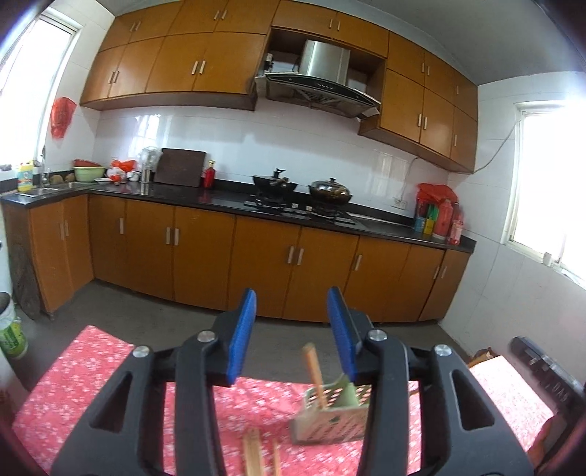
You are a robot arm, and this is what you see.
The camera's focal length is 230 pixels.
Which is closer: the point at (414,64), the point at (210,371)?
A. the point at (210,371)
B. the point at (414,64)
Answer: A. the point at (210,371)
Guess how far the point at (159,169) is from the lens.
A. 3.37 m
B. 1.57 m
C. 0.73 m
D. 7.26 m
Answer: B. 1.57 m
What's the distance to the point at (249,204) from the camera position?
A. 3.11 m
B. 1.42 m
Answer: B. 1.42 m
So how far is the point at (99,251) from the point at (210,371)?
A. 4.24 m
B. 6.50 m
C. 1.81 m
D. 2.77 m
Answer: C. 1.81 m
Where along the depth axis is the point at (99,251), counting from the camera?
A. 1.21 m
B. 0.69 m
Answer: A. 1.21 m
